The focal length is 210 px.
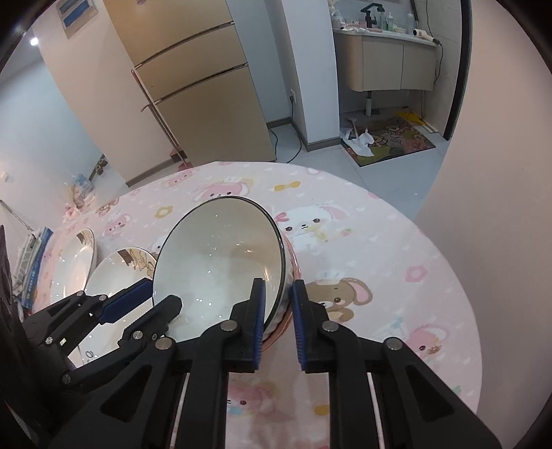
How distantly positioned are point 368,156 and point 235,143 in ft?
2.871

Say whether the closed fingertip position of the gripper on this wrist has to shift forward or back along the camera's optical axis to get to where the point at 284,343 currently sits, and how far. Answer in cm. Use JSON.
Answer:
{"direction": "forward", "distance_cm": 5.1}

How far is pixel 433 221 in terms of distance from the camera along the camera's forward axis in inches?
13.68

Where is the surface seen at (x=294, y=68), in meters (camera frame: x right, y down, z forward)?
(0.109, -0.923, 0.949)

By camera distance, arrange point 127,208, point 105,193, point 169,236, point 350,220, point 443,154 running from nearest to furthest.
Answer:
point 169,236
point 350,220
point 127,208
point 443,154
point 105,193

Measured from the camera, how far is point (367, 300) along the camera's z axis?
0.185 metres

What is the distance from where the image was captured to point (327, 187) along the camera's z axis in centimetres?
26.9

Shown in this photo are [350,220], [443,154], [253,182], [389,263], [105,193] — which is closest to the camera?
[389,263]

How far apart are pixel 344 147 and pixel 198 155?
99.1cm

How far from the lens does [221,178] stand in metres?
0.323

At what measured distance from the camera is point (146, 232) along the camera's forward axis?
29.9 cm

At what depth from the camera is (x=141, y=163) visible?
1.585m

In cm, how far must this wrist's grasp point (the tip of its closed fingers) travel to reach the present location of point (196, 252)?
8.4

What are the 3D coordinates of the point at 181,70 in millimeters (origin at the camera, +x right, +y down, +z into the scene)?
(-452, -776, 738)

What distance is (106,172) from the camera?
220.1 cm

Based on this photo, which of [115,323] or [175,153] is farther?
[175,153]

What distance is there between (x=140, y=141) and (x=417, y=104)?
2505mm

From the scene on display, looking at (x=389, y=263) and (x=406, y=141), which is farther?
(x=406, y=141)

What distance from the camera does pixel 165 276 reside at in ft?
0.526

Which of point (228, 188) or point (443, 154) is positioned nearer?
point (228, 188)

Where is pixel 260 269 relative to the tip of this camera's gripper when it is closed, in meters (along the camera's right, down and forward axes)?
(-0.012, -0.007, 0.030)

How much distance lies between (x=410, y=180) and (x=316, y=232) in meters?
1.241

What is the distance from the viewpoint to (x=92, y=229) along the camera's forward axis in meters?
0.353

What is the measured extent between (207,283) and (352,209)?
0.182 metres

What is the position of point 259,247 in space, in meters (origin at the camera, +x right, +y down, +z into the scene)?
(-0.012, 0.013, 0.161)

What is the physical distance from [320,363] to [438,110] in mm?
2064

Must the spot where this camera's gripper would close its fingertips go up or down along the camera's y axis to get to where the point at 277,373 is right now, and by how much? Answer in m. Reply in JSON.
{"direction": "down", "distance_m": 0.096}
